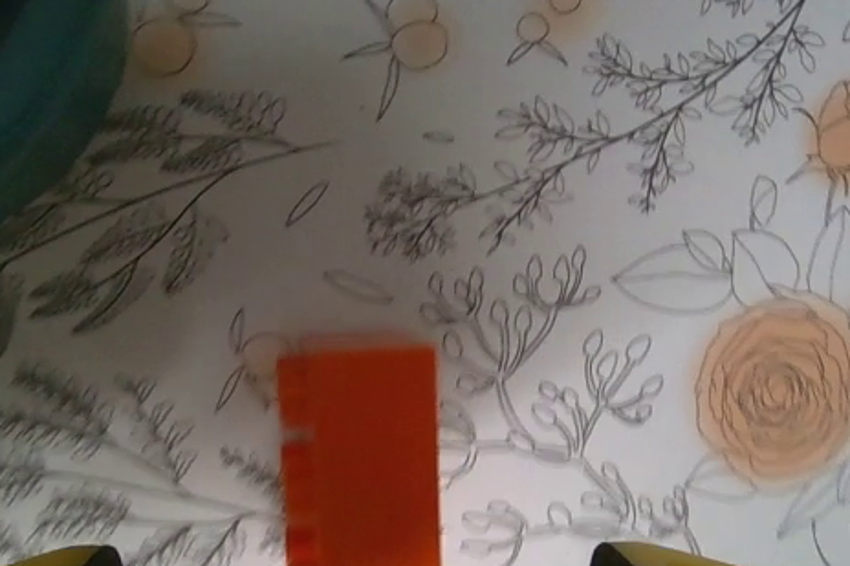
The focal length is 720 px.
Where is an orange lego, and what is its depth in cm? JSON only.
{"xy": [359, 402], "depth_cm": 10.7}
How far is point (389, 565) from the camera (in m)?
0.109
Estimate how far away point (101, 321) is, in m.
0.132
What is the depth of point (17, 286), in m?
0.130
